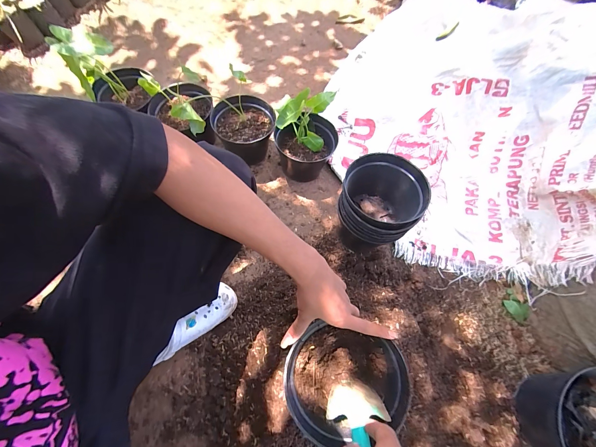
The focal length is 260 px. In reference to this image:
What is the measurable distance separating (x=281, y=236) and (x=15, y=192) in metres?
0.23

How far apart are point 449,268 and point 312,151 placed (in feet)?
1.61

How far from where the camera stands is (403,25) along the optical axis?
3.834 feet

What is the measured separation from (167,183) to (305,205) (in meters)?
0.53

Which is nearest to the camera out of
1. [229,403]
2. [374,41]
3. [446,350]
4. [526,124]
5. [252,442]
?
[252,442]

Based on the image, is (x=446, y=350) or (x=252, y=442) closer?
(x=252, y=442)

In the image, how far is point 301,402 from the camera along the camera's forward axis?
40.4cm

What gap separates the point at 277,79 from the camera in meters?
0.99

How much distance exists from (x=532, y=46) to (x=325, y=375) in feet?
3.26

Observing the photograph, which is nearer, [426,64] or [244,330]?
[244,330]

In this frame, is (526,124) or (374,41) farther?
(374,41)

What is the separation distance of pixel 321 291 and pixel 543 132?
30.98 inches

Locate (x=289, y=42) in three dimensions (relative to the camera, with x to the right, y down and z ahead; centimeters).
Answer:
(-3.5, -76.5, 111.8)

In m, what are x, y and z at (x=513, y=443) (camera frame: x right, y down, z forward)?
(0.453, 0.464, 0.557)

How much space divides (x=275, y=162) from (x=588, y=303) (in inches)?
32.01

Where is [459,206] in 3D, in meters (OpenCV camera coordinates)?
(0.469, -0.048, 0.767)

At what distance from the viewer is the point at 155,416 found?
0.55 m

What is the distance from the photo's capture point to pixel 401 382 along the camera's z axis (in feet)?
1.28

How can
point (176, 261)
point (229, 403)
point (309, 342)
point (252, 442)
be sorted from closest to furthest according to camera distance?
1. point (176, 261)
2. point (309, 342)
3. point (252, 442)
4. point (229, 403)

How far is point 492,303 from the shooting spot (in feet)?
2.20

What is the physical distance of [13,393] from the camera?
0.22 metres

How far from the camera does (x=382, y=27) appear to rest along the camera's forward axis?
1199 mm

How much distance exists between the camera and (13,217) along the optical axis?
19.8cm
